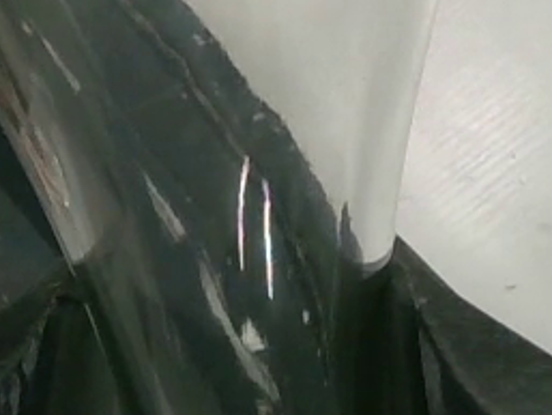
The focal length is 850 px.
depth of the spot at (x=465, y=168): 39.8 centimeters.
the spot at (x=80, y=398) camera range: 11.3 centimeters.
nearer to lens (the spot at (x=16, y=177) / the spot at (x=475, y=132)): The spot at (x=475, y=132).
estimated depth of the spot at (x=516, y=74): 37.3 centimeters.
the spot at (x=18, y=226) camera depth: 49.2 centimeters.
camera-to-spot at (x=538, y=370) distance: 8.6 centimeters.
